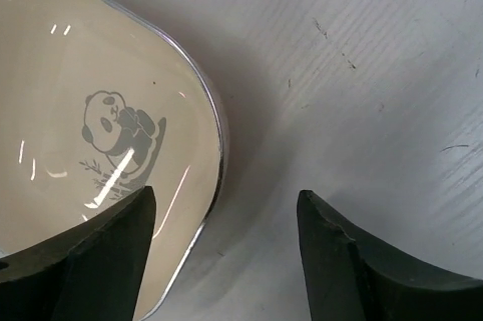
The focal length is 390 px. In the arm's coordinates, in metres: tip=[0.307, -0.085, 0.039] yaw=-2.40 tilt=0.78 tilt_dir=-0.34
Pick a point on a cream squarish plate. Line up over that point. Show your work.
Cream squarish plate: at (79, 107)
Where the gripper would land: (254, 180)
Offset right in the image ≈ -0.094 m
Offset up in the image ≈ 0.028 m
Image right, in the arm's axes = (cos(yaw), sin(yaw)) = (cos(-2.40), sin(-2.40)) = (-0.737, -0.675)
Image up, in the arm's axes = (-sin(yaw), cos(yaw)) = (0.675, -0.737)
Move = offset right × image right + offset up × image up = -0.094 × (-0.737, -0.675) + 0.028 × (0.675, -0.737) = (0.088, 0.043) m
Goal = tip + move = (0.307, -0.085) + (0.088, 0.043) = (0.395, -0.042) m
Length of the move = √(0.088² + 0.043²) = 0.098 m
Already lined up (within 0.02 m)? 0.098 ≥ 0.02, so no
